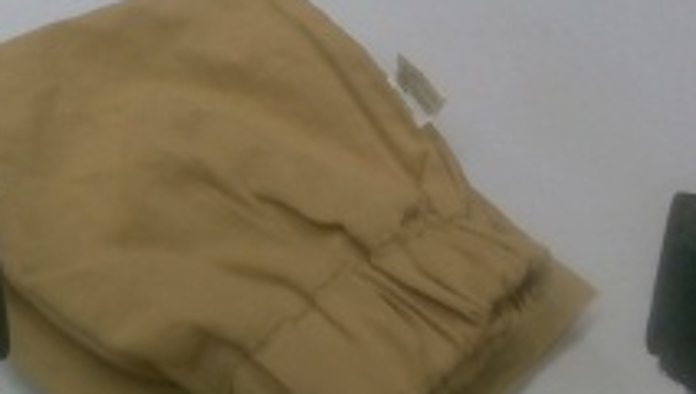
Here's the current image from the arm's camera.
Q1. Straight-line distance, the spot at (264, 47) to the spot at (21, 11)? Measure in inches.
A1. 5 inches.

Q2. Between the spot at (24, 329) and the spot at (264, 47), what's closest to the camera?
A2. The spot at (24, 329).

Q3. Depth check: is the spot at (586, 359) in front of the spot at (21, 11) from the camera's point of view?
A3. Yes.

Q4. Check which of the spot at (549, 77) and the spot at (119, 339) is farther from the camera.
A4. The spot at (549, 77).

